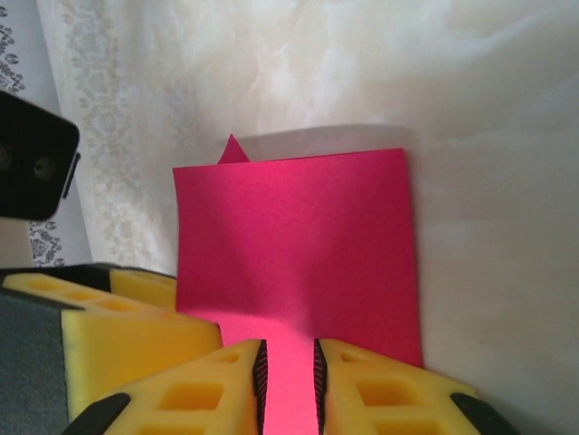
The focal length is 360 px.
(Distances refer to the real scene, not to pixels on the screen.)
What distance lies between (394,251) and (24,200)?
0.448 ft

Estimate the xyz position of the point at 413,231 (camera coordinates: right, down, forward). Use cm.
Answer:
(2.4, 0.2, 6.9)

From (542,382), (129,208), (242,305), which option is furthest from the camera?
(129,208)

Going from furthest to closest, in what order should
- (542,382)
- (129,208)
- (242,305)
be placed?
(129,208) → (242,305) → (542,382)

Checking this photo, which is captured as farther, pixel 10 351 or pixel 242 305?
pixel 242 305

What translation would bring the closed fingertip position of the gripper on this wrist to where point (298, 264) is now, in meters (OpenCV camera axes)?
(0.002, -0.024, 0.000)

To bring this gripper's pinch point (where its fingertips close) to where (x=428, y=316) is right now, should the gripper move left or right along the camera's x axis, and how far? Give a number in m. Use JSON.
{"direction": "right", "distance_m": 0.027}

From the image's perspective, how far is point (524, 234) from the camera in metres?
0.05

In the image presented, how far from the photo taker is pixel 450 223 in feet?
0.21

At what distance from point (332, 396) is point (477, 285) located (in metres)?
0.03

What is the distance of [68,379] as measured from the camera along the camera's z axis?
0.263ft

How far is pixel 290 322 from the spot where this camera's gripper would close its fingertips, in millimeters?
9

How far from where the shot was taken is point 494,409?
0.207ft

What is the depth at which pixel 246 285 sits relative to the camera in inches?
4.37

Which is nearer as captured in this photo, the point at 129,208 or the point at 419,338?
the point at 419,338

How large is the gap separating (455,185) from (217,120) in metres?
0.09

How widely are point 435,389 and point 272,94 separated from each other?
0.08 m

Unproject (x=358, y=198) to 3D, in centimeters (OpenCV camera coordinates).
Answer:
(1.5, -0.5, 7.6)

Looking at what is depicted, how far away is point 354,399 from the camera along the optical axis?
62 millimetres

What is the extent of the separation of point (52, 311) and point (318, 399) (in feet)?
0.22

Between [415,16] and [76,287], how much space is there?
11.3 cm

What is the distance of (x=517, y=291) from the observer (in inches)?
2.21

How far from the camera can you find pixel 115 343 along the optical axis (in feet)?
0.28

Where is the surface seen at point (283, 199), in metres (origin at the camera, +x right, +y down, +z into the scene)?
(-0.002, -0.006, 0.093)

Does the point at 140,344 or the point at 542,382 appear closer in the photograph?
the point at 542,382

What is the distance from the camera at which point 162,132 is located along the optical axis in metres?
0.17

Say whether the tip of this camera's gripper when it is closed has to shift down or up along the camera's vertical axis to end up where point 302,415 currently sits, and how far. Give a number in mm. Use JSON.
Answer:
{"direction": "down", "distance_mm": 21}
